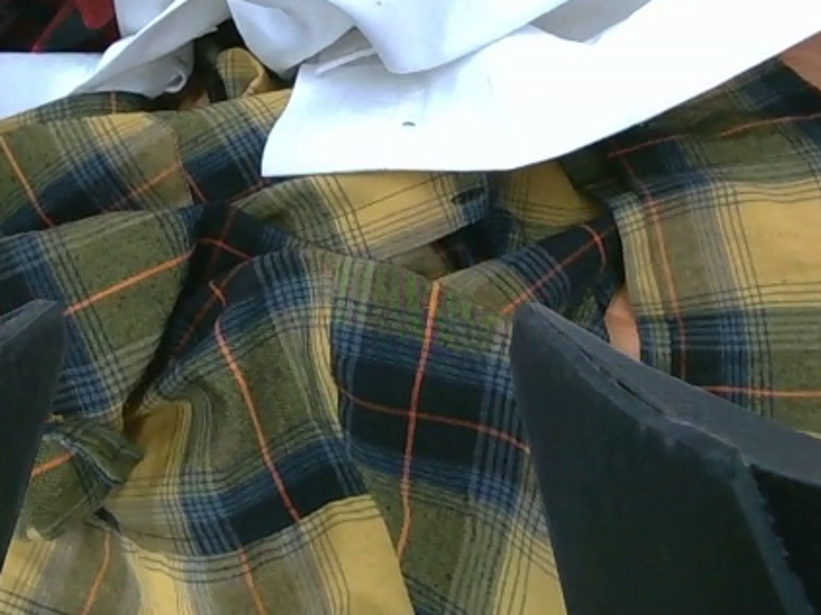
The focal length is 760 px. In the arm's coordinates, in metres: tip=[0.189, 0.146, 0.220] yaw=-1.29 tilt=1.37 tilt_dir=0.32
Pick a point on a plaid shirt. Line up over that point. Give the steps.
Plaid shirt: pixel (286, 501)
Where the gripper would land: (358, 455)
Offset right in the image ≈ -0.030 m
Offset up in the image ≈ -0.011 m
Image right, in the arm's axes = (cos(yaw), sin(yaw)) = (cos(-1.29), sin(-1.29)) = (0.277, -0.961)
Image up, in the arm's axes = (-sin(yaw), cos(yaw)) = (0.961, 0.277)
Move = offset right × image right + offset up × image up = -0.030 × (0.277, -0.961) + (-0.011) × (0.961, 0.277) = (-0.019, 0.026) m
Target = tip + move = (0.189, 0.146) + (-0.019, 0.026) = (0.170, 0.172) m
Distance to move = √((-0.019)² + 0.026²) = 0.032 m
Lined up to begin with (within 0.02 m)? 0.032 ≥ 0.02, so no
